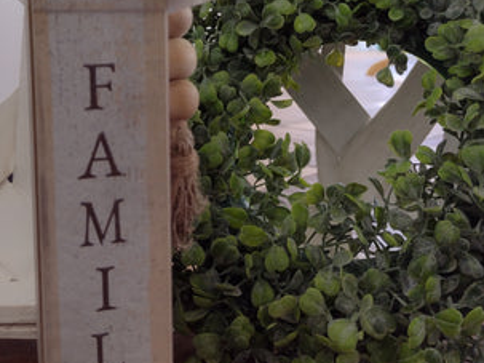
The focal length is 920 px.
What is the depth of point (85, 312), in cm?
31.3
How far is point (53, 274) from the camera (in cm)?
31.0
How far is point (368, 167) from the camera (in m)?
0.535
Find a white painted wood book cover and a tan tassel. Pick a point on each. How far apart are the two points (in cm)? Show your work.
White painted wood book cover: at (99, 173), depth ≈ 30.8 cm
Tan tassel: at (184, 184), depth ≈ 34.7 cm
Difference in the image plane ≈ 2.8 cm
Depth difference = 34.7 − 30.8 = 3.9 cm
Straight-line distance = √(difference in the image plane² + depth difference²) = √(2.8² + 3.9²) = 4.8 cm
